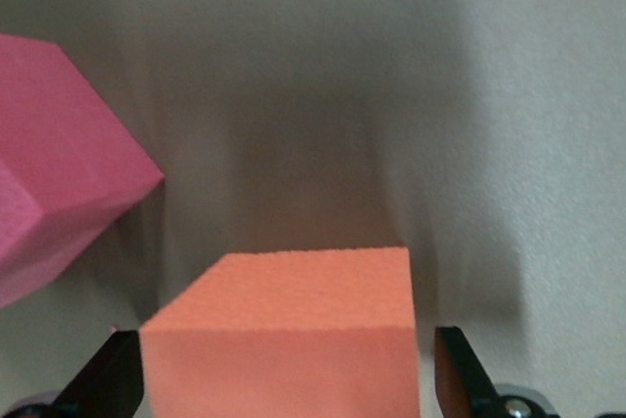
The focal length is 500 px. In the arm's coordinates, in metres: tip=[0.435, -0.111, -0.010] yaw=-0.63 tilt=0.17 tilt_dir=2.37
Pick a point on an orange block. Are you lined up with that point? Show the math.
Orange block: pixel (281, 352)
Going straight down, the gripper lands at: (289, 336)
Offset right in the image ≈ 0.013 m
Offset up in the image ≈ 0.025 m, after correcting for the viewing angle (in raw pixels, the point is below the landing spot)
Image right, in the arm's axes = (cos(yaw), sin(yaw)) = (cos(-0.63), sin(-0.63)) = (0.808, -0.589)
Image up, in the arm's axes = (-sin(yaw), cos(yaw)) = (0.589, 0.808)
Move = offset right × image right + offset up × image up = 0.013 × (0.808, -0.589) + 0.025 × (0.589, 0.808) = (0.025, 0.013) m
Goal = tip + move = (0.435, -0.111) + (0.025, 0.013) = (0.460, -0.098) m
Distance to move = √(0.025² + 0.013²) = 0.028 m
Lined up (within 0.02 m)? 0.028 ≥ 0.02, so no
